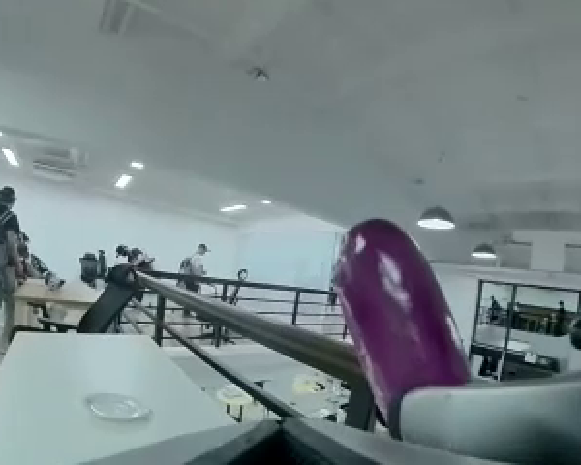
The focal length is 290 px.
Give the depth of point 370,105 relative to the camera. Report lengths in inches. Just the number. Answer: 133.8
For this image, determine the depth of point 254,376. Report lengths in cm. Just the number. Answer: 349.9
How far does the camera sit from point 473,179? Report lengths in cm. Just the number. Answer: 448.9
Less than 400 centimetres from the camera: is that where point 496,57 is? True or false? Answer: True
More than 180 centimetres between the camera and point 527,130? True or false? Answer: True
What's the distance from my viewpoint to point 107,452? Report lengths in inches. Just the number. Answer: 15.9
